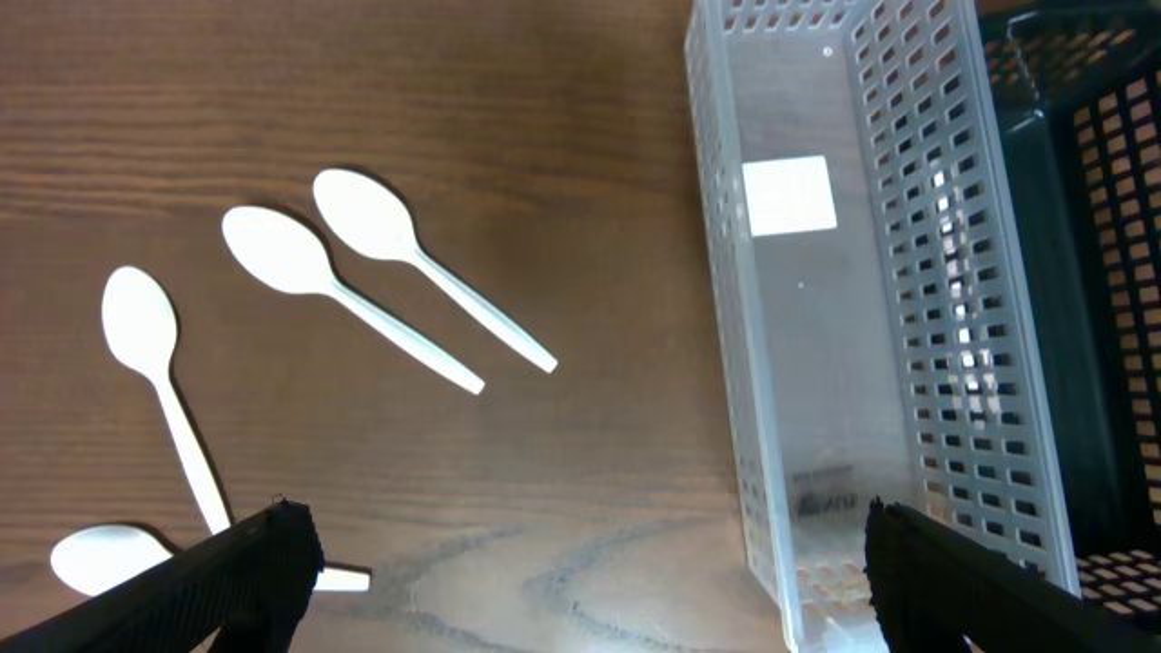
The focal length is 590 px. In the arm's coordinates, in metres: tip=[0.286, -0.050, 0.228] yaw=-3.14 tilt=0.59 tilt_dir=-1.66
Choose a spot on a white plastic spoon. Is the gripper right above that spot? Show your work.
White plastic spoon: at (111, 552)
Spot straight below the gripper: (555, 443)
Offset right in the image ≈ -0.237 m
Offset up in the image ≈ -0.060 m
Image right, in the arm's axes = (cos(yaw), sin(yaw)) = (cos(-3.14), sin(-3.14)) = (-1.000, -0.002)
Image up, in the arm's axes = (-sin(yaw), cos(yaw)) = (0.002, -1.000)
Move = offset right * image right + offset up * image up = -0.237 * (-1.000, -0.002) + (-0.060) * (0.002, -1.000) = (0.237, 0.060) m
Goal = tip + move = (0.286, -0.050) + (0.237, 0.060) = (0.523, 0.010) m
Distance to move = sqrt(0.237^2 + 0.060^2) = 0.244 m
Lined up (within 0.02 m)? 0.244 >= 0.02, so no
